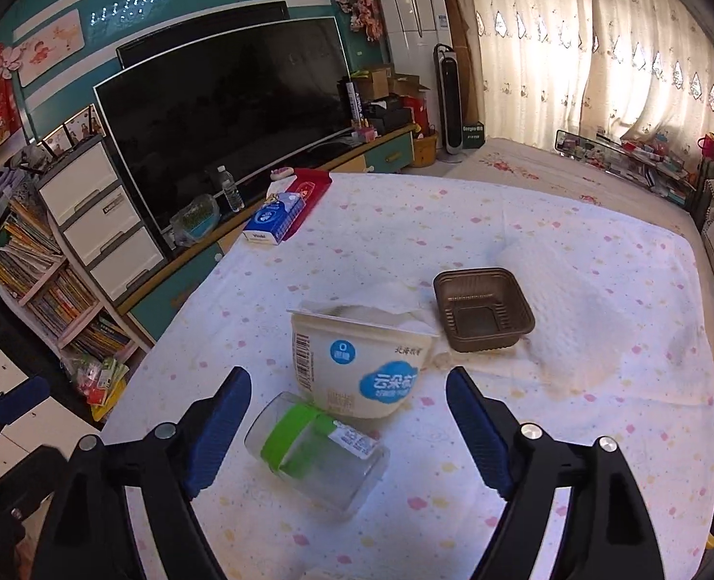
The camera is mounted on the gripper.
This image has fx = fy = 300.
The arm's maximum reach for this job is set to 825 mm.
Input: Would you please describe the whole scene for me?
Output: A gripper reaches over a table with a pale, spotted cloth, where a white tub, a clear jar with a green band and a small brown tray are placed. Behind the table are a large television, a white drawer unit and shelves filled with books. Light comes through patterned curtains at the upper right.
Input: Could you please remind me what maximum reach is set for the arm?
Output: The maximum reach is set to 825 mm.
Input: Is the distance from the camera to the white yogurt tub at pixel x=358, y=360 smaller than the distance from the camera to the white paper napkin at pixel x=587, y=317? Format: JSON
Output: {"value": true}
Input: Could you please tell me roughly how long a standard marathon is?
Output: About 42.2 kilometres.
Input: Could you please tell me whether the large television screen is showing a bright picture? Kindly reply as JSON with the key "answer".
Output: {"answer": "no"}
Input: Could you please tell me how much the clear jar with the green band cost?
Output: I'm sorry, but the photo can't tell me what the jar cost.
